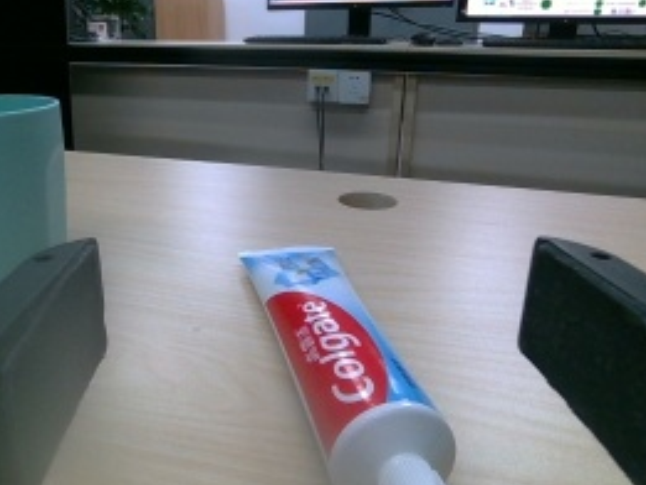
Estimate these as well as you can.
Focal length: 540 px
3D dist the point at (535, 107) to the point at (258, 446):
1.38 metres
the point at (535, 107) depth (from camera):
1.39 metres
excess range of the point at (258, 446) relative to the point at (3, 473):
0.13 metres
